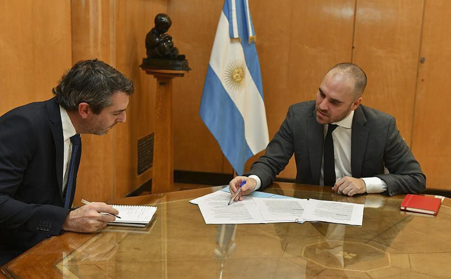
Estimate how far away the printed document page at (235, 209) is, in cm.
201.4
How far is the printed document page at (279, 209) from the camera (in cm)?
206.4
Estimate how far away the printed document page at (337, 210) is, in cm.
204.7
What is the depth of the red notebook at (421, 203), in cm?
214.6
